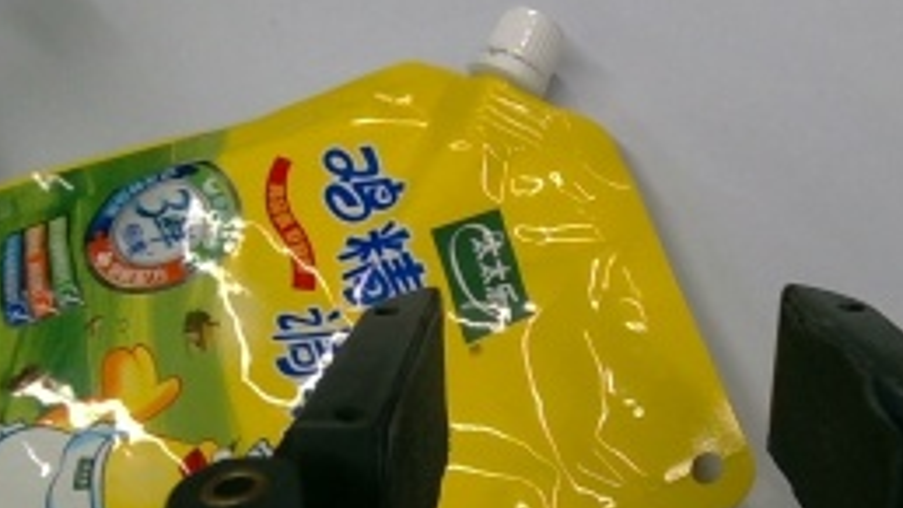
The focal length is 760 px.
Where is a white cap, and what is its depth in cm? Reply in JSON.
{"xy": [523, 50], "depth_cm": 20.3}
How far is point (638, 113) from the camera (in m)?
0.215
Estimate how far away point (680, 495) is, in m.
0.157
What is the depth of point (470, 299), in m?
0.192
